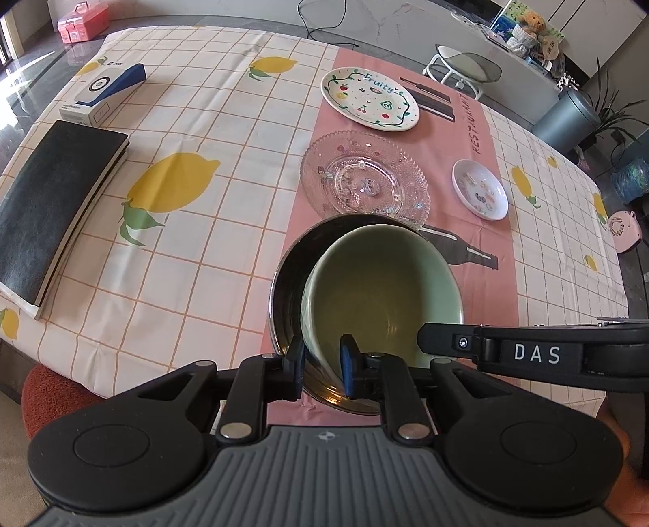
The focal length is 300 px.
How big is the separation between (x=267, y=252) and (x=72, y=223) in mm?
198

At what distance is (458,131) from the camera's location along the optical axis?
0.400 meters

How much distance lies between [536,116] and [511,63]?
373 millimetres

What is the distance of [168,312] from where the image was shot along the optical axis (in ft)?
0.747

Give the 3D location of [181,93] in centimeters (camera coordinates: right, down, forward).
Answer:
(-18.6, -22.9, 30.9)

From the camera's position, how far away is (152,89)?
30.3 centimetres

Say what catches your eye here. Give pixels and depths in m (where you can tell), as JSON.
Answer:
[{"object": "clear glass plate", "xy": [365, 178]}, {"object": "green bowl", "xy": [381, 292], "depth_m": 0.176}, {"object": "black book", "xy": [53, 207]}, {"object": "steel bowl", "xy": [284, 284]}, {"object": "fruit-painted plate", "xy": [369, 99], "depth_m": 0.365}, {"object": "small white dish", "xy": [481, 189], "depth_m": 0.360}]

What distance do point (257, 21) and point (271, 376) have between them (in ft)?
5.142

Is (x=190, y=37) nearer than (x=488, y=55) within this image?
Yes

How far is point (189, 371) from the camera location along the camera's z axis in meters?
0.085

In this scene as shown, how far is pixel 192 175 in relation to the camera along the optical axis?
27.3 centimetres

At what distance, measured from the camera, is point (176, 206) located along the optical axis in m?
0.260

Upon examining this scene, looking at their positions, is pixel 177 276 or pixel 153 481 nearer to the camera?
pixel 153 481

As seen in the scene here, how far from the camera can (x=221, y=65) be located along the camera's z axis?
34.0 cm

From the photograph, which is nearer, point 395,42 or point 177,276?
point 177,276

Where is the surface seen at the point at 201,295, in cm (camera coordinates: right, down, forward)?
(-10.4, 2.1, 24.0)

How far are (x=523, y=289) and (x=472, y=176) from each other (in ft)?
0.541

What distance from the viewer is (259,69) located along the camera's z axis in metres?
0.349
